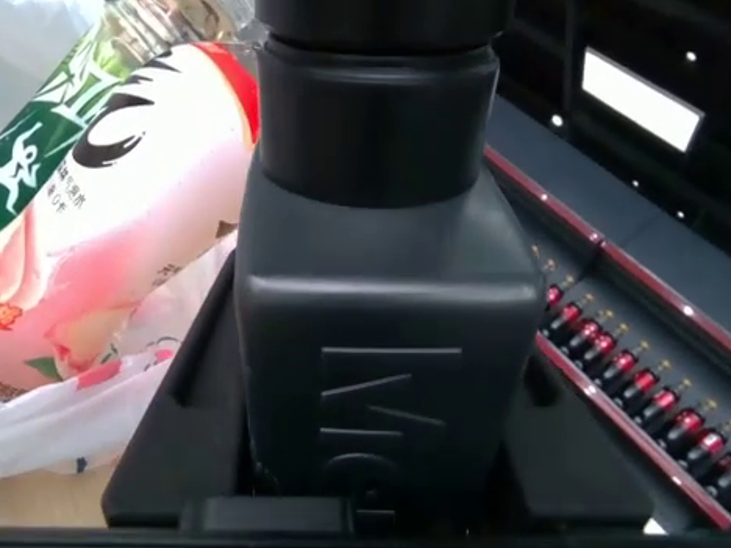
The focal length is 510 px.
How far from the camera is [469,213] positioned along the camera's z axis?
68mm

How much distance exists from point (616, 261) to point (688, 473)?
77.4cm

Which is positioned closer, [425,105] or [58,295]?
[425,105]

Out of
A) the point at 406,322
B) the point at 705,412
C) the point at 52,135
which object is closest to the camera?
the point at 406,322

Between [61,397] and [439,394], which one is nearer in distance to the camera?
[439,394]

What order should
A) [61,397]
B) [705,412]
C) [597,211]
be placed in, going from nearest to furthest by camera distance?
[61,397] < [705,412] < [597,211]

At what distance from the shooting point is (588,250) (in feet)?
7.19

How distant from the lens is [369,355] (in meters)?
0.06

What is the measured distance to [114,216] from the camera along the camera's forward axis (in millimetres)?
166

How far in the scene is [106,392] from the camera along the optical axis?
179 mm

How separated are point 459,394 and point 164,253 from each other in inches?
5.68

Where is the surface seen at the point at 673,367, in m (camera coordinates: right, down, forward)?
(1.101, 0.338, 1.947)

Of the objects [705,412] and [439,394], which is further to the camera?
[705,412]

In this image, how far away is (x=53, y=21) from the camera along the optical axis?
0.26 m

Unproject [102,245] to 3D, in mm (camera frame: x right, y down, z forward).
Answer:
(-92, -10, 169)

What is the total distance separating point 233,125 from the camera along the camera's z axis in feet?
0.55

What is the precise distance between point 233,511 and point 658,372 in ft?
7.18

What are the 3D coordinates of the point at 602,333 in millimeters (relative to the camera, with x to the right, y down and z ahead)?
(901, 229, 2058)

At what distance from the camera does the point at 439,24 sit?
59 millimetres

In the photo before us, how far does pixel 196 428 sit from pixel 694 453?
2.13 metres

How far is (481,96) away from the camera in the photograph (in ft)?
0.21

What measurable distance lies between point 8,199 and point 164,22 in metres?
0.12
